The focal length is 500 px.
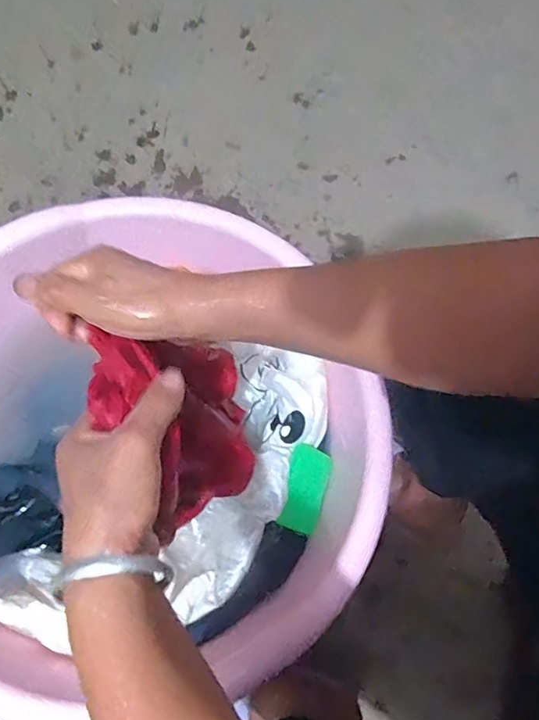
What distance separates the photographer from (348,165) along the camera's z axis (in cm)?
93.0

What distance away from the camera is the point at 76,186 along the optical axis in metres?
0.894

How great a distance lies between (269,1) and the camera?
103.5 cm

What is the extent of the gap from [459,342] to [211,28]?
3.282 feet

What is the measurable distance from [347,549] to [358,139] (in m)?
0.751

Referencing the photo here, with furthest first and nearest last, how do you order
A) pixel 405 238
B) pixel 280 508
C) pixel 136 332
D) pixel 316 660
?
pixel 405 238 > pixel 316 660 > pixel 280 508 > pixel 136 332

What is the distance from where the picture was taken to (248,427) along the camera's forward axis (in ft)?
2.117

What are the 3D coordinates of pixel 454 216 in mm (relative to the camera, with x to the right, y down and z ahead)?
(336, -261, 926)

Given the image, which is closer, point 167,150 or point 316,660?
point 316,660

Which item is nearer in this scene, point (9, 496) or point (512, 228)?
point (9, 496)

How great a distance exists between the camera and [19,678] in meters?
0.483

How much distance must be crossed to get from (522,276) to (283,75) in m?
0.847

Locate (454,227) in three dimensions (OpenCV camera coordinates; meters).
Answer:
(0.331, -0.238, 0.913)

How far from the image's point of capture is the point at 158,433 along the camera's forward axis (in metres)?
0.292

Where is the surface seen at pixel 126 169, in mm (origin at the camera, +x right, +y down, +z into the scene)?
(-259, -344, 909)

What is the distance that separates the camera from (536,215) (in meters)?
0.895

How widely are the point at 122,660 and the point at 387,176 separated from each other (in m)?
0.895

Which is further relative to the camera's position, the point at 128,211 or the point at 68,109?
the point at 68,109

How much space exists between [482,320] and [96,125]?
88.8 centimetres

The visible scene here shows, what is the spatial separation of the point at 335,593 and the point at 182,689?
29.2 cm

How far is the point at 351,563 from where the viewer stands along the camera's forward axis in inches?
20.13

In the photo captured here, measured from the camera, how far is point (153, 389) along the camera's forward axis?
0.313 metres

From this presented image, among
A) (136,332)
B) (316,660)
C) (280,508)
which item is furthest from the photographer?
(316,660)
